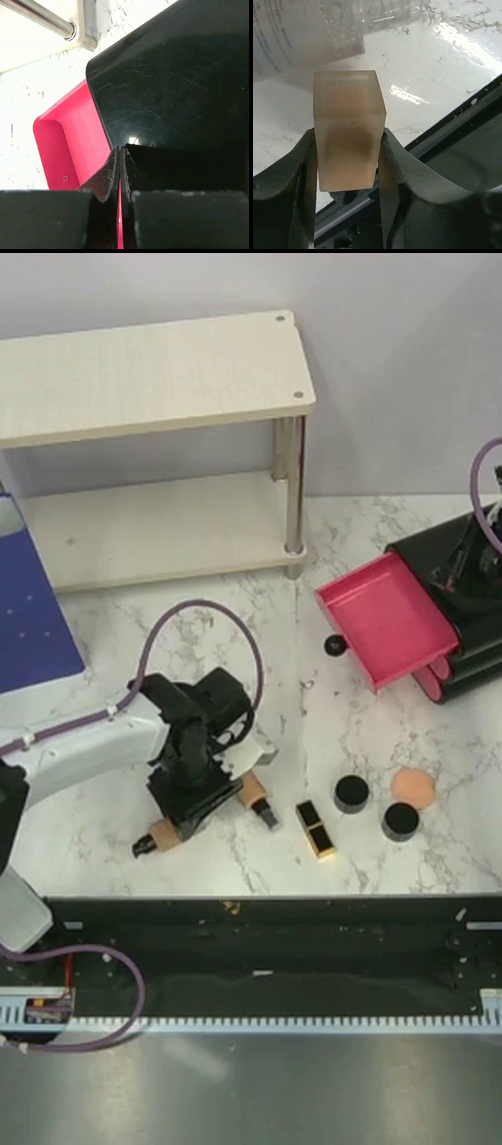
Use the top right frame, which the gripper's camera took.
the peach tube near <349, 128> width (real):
3.2 cm
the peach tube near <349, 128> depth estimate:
12.4 cm
